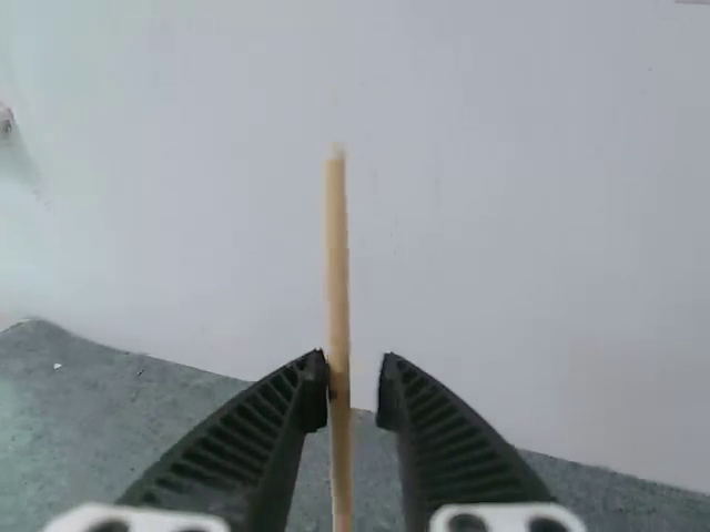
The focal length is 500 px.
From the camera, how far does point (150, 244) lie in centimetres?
48.0

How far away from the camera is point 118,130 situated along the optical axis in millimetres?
419

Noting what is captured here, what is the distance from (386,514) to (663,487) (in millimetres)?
217

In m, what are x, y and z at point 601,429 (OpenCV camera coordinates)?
(0.194, 0.134, 0.414)

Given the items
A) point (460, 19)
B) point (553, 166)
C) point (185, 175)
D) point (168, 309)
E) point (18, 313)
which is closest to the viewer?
point (460, 19)

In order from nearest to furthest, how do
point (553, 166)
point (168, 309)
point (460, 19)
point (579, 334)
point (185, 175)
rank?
point (460, 19) → point (553, 166) → point (579, 334) → point (185, 175) → point (168, 309)

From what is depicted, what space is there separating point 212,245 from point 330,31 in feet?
0.728

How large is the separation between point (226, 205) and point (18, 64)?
0.211 meters

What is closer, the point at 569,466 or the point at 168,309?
the point at 569,466

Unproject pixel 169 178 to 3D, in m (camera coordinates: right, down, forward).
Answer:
(-0.168, -0.075, 0.429)

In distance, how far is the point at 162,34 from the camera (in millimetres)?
358

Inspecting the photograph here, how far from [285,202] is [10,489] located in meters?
0.335

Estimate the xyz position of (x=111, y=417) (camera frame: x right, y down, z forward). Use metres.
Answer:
(-0.245, 0.145, 0.483)

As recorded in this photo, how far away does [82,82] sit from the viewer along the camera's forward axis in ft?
1.333

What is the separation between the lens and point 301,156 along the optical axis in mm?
371

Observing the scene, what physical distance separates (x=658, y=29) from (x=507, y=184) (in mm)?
115

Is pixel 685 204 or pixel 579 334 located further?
pixel 579 334

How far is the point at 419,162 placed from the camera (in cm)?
34.2

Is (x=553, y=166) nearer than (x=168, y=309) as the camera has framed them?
Yes

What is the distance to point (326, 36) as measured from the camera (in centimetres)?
31.8

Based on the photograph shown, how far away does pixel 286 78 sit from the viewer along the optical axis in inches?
13.48

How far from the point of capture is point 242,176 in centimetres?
40.1

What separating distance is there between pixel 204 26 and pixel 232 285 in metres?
0.224
